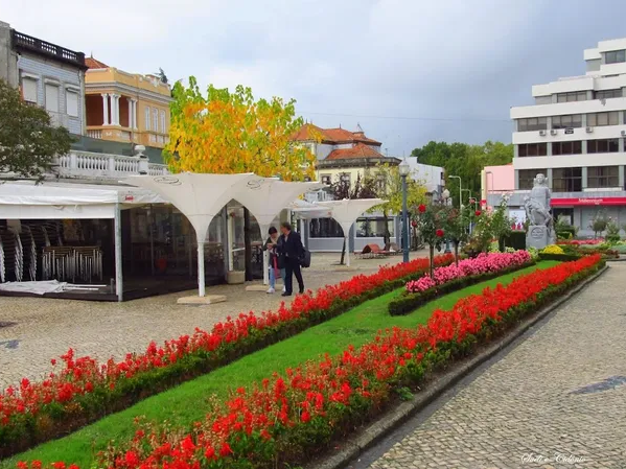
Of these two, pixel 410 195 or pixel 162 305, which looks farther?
pixel 410 195

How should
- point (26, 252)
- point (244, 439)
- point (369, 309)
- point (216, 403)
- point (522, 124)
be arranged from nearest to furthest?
point (244, 439) < point (216, 403) < point (369, 309) < point (26, 252) < point (522, 124)

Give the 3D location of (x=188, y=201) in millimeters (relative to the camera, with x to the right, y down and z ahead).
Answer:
(-2876, -774, 15440)

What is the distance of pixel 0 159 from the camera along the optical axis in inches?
489

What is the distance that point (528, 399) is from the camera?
727 centimetres

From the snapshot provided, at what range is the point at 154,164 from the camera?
964 inches

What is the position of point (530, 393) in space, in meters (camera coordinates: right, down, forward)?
(2.48, 1.81, 7.52)

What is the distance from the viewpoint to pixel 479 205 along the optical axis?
2200 inches

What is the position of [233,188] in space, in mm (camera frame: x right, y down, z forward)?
(-1870, -1084, 15700)

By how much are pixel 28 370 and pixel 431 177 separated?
6737 centimetres

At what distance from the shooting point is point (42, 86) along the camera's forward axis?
29180mm

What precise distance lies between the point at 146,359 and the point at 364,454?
3021 mm

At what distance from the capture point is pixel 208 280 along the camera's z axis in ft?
64.5

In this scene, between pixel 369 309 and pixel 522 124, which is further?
pixel 522 124

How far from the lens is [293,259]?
1658cm

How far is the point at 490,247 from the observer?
25562 millimetres

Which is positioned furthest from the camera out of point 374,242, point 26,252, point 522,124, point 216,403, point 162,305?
point 522,124

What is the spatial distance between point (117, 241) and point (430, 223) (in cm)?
783

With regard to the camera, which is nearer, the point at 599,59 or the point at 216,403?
the point at 216,403

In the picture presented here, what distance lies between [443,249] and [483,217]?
672 inches

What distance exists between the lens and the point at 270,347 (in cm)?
957

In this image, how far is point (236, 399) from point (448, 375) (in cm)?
329

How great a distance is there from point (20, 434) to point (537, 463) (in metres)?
4.33
